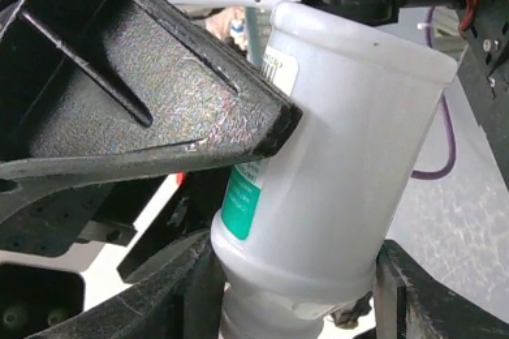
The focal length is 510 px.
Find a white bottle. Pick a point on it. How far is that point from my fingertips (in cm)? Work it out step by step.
Where the fingertips would meet: at (312, 235), depth ~ 14.9 cm
White bottle: at (301, 226), depth ~ 11.4 cm
Forward = object depth - fingertip depth = 11.4 - 14.9 = -3.5 cm
Right of the fingertips ~ -0.2 cm
Down from the fingertips ~ -0.6 cm
Distance = sqrt(forward**2 + right**2 + down**2) = sqrt((-3.5)**2 + (-0.2)**2 + (-0.6)**2) = 3.6 cm
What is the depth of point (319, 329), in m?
0.137
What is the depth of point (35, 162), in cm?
12.5
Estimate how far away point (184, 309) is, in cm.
9.5
